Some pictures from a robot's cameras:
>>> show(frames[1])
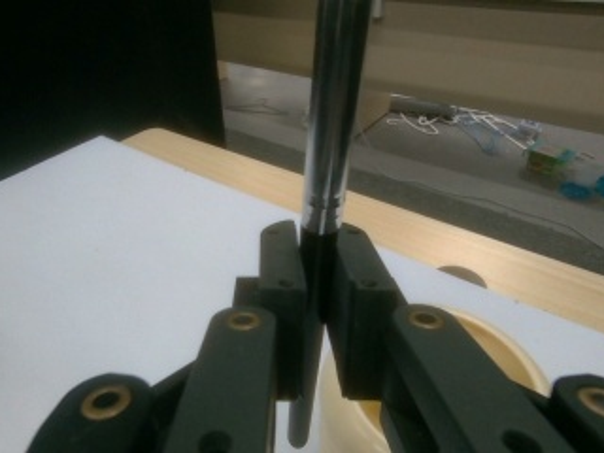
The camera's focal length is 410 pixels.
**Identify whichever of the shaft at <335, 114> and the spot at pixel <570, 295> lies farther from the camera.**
spot at pixel <570, 295>

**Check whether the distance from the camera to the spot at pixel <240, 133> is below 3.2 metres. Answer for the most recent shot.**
Yes

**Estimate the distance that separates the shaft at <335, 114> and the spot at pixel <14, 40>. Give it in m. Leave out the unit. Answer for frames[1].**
1.086

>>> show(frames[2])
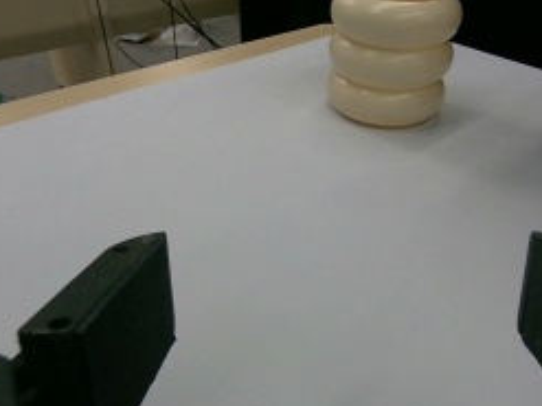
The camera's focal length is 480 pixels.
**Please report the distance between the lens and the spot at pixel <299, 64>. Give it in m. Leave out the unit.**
0.522

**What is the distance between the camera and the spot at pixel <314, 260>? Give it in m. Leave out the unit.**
0.270

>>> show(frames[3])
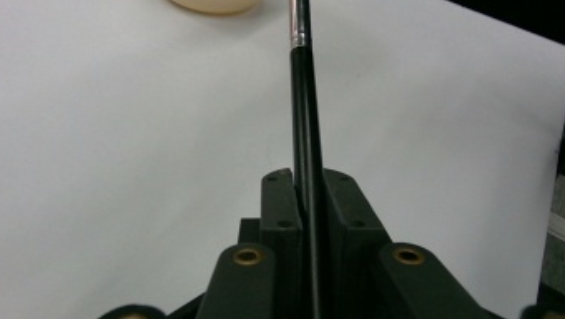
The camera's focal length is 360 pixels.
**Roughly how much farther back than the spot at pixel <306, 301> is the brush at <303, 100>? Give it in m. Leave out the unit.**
0.026

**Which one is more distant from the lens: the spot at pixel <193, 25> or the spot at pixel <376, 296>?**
spot at pixel <193, 25>

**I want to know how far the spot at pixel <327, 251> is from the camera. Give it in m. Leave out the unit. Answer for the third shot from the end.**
0.091

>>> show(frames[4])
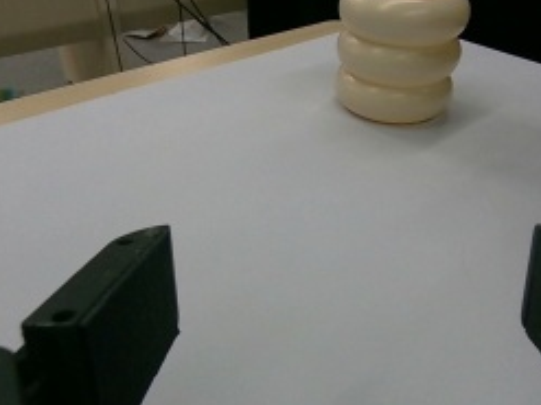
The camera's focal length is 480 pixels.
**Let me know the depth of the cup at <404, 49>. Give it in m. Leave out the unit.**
0.356

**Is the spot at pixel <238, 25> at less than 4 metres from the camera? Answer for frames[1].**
Yes

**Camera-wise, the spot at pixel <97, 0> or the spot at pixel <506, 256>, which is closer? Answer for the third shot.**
spot at pixel <506, 256>

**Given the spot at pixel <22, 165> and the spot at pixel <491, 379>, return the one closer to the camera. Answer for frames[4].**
spot at pixel <491, 379>

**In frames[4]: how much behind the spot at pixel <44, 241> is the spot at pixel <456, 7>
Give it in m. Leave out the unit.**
0.060

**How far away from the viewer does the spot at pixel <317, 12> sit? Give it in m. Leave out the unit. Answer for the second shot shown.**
1.364

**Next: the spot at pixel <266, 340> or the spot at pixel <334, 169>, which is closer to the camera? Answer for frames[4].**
spot at pixel <266, 340>

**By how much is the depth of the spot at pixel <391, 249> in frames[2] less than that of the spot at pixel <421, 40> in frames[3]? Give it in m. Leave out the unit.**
0.091

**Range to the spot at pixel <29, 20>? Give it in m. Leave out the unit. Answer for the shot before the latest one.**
0.268

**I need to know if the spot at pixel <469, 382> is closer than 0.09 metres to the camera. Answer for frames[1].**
Yes

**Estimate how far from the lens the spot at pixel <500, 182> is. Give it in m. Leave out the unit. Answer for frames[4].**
0.328

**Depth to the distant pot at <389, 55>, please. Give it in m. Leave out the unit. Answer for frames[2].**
0.361

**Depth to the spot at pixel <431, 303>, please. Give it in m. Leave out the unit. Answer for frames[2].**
0.242

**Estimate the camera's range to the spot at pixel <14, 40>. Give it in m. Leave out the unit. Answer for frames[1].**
0.856

